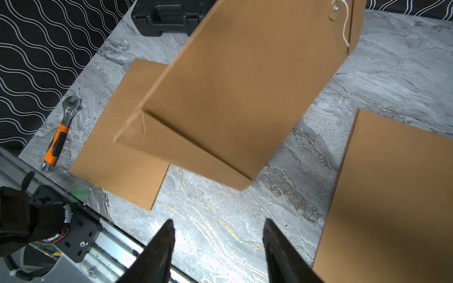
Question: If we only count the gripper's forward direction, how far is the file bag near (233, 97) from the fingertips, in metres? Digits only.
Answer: 0.100

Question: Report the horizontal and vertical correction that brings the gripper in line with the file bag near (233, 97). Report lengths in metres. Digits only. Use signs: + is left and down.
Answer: (-0.013, -0.050)

